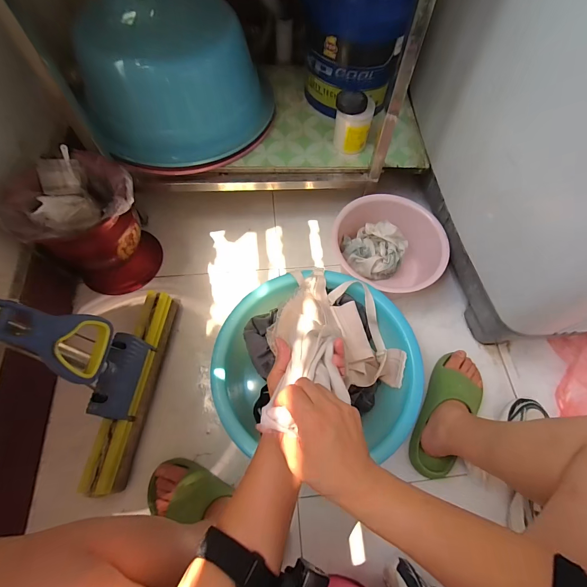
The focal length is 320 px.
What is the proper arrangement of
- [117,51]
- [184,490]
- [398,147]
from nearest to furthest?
1. [184,490]
2. [117,51]
3. [398,147]

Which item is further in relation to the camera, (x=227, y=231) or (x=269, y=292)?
(x=227, y=231)

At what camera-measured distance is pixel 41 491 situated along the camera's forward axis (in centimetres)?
63.4

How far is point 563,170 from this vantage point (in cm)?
45.3

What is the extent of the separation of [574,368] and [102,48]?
1.17 m

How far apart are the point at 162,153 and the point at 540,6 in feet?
2.33

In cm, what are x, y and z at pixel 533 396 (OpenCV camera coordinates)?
(53.5, 22.9, 67.5)

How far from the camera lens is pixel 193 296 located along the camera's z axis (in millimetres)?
788

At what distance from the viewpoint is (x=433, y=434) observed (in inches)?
23.40

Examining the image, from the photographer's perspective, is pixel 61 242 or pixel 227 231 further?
pixel 227 231

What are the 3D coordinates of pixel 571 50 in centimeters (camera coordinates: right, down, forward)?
(36.8, -32.0, 40.6)

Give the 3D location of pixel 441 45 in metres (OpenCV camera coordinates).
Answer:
(0.327, -0.541, 0.691)

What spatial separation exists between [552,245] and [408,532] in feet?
1.62

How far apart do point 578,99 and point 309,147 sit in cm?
52.2

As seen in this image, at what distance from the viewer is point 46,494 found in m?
0.64

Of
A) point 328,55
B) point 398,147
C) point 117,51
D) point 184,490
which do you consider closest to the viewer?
point 184,490

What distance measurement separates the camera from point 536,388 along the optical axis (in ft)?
2.25

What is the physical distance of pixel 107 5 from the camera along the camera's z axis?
2.237 feet

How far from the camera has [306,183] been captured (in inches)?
37.11

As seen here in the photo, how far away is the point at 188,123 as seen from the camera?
73.9 centimetres

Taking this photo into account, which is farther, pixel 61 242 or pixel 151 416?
pixel 151 416

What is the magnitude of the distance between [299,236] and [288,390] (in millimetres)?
608

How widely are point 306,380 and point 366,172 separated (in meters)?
0.60
